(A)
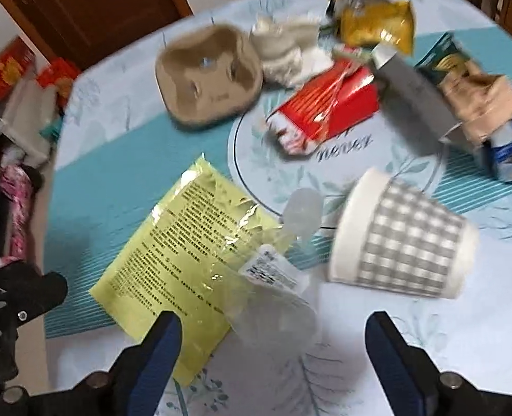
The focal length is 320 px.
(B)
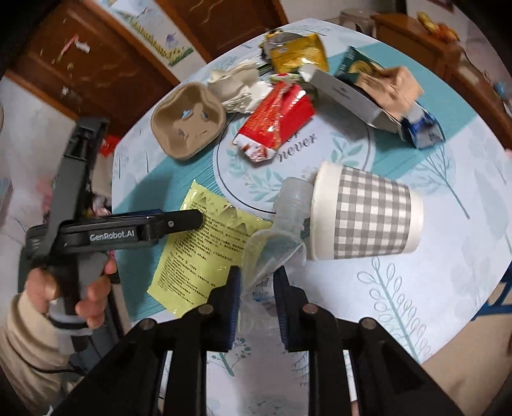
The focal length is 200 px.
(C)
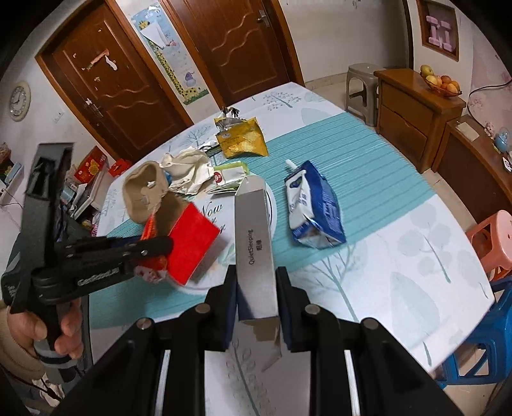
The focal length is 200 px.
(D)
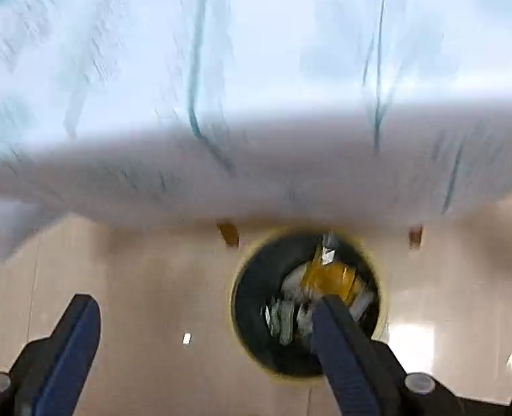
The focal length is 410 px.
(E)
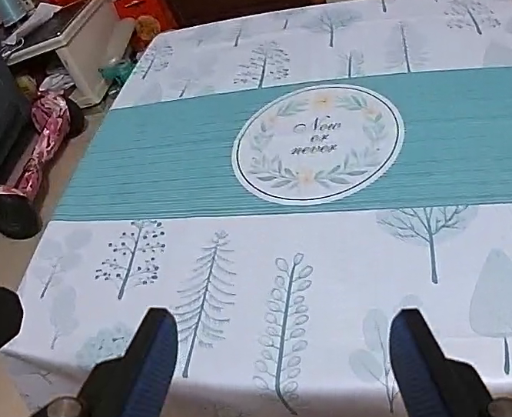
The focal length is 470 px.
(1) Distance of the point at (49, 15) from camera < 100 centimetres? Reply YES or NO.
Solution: NO
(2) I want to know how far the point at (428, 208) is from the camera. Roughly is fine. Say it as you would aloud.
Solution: Forty-two centimetres
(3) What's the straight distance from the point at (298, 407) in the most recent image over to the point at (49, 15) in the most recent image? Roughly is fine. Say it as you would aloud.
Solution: Two hundred seventeen centimetres
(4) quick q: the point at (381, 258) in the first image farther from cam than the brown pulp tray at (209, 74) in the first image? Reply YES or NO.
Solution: NO
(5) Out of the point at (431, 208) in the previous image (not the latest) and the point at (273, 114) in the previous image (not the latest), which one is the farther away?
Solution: The point at (431, 208) in the previous image (not the latest)
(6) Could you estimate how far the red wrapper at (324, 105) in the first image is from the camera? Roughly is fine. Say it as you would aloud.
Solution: Twenty-four centimetres
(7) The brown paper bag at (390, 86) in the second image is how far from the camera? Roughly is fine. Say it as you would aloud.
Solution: Eleven centimetres
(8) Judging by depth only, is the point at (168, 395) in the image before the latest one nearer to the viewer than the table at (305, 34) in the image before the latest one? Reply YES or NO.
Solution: NO
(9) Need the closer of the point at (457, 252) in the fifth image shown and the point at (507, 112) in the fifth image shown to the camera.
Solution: The point at (457, 252) in the fifth image shown
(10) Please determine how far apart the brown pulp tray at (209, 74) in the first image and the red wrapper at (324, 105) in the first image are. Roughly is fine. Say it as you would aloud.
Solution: Fifteen centimetres
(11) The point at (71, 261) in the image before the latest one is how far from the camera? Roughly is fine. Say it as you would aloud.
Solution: Ninety-eight centimetres
